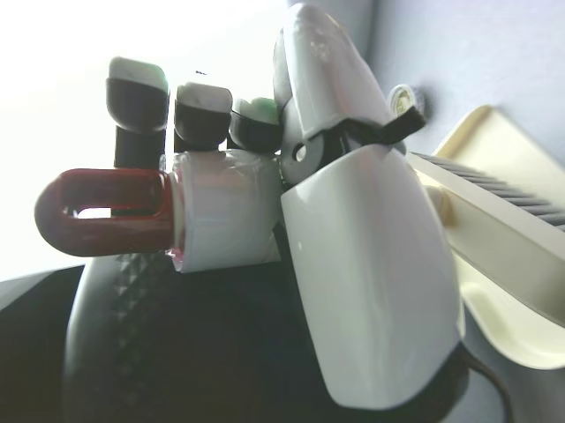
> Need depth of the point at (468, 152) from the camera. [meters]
Maybe 0.226 m.
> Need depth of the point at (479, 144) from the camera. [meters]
Maybe 0.215 m.
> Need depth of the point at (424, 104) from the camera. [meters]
Maybe 0.266 m.
